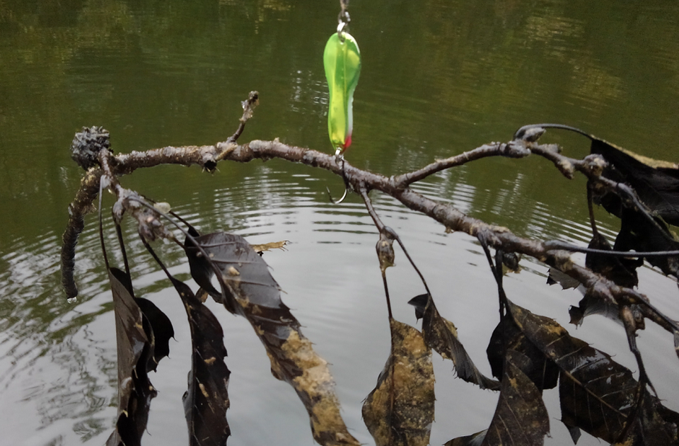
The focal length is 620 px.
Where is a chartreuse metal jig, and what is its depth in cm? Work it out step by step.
Location: (341, 84)
Endpoints: (340, 153), (343, 10)
Size in pixels = sqrt((343 - 340)^2 + (153 - 10)^2) = 143 px
Physical size ≈ 4.2 cm
Distance = focal length * physical size / size in pixels = 620 * 4.2 / 143 = 18.2 cm
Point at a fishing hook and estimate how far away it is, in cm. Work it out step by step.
Location: (343, 177)
Endpoints: (337, 204), (339, 149)
Size in pixels = sqrt((339 - 337)^2 + (204 - 149)^2) = 55 px
Physical size ≈ 1.6 cm
Distance = focal length * physical size / size in pixels = 620 * 1.6 / 55 = 18.0 cm
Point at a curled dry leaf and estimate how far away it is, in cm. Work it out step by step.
Location: (448, 342)
Endpoints: (413, 297), (491, 389)
Size in pixels = sqrt((491 - 413)^2 + (389 - 297)^2) = 121 px
Physical size ≈ 3.5 cm
Distance = focal length * physical size / size in pixels = 620 * 3.5 / 121 = 17.9 cm
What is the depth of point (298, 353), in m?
0.16
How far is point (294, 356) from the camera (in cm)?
15.9
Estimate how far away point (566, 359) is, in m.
0.18
